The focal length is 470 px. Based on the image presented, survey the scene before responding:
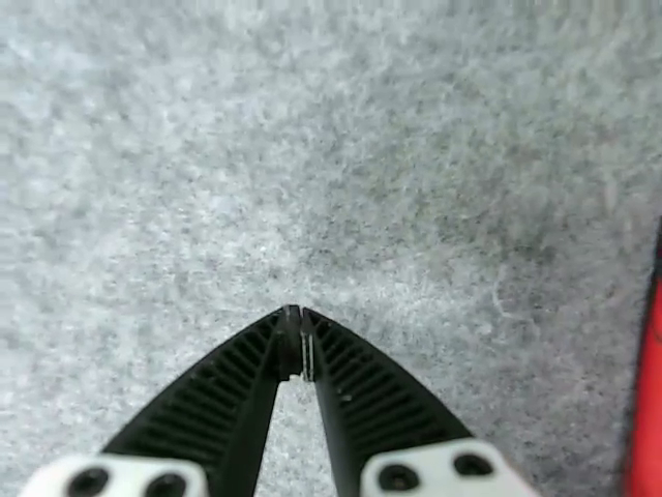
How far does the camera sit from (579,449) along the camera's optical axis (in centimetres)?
16.0

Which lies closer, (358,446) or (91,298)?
(358,446)

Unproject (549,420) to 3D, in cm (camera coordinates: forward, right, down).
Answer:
(15.5, 7.6, 5.8)

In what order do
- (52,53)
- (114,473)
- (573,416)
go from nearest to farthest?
(114,473) → (52,53) → (573,416)

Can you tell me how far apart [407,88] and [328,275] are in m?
0.055

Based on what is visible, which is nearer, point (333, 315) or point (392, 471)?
point (392, 471)

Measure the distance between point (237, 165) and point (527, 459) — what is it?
137 millimetres

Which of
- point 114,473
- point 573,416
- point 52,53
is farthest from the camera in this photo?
point 573,416

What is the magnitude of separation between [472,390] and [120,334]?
11.1cm

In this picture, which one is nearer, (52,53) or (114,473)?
(114,473)

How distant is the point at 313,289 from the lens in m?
0.139

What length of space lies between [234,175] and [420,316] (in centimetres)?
6.8

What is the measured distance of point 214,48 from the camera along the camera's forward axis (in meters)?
0.116

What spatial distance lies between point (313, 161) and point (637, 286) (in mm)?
101

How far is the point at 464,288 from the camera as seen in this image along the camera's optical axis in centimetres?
13.8

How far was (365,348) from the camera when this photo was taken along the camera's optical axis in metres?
0.108

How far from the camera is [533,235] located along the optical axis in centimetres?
13.2

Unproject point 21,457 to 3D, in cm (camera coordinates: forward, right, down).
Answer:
(16.7, -10.5, 7.6)

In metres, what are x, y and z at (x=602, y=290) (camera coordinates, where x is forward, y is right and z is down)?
(0.137, 0.083, 0.014)

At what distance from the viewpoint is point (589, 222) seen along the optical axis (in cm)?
13.0

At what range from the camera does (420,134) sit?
123 mm

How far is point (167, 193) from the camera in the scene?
0.423ft

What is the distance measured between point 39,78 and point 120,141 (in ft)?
0.078
